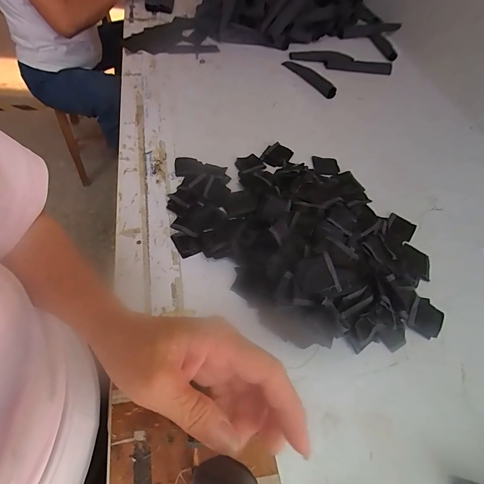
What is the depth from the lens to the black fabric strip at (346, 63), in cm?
84.9
